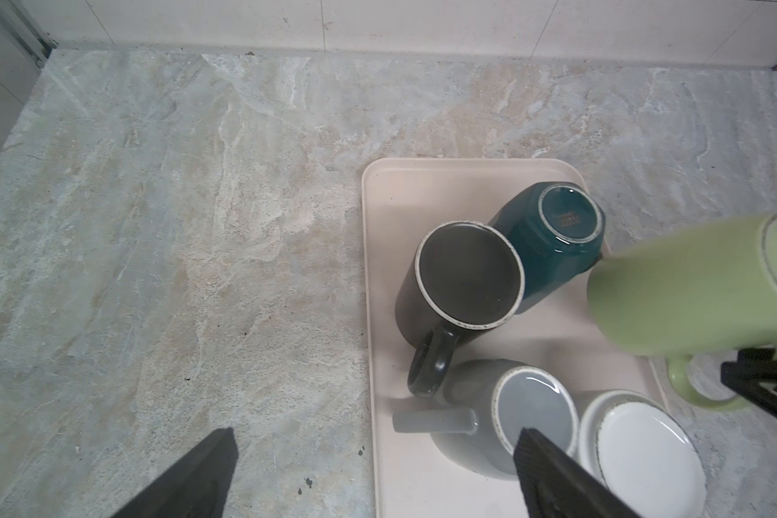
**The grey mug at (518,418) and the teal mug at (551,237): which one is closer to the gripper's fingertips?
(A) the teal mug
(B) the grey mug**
(B)

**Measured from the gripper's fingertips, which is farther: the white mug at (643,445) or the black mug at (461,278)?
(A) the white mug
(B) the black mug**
(A)

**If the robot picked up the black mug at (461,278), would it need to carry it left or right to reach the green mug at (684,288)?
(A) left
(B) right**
(B)

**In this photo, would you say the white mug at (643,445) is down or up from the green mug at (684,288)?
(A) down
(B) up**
(A)

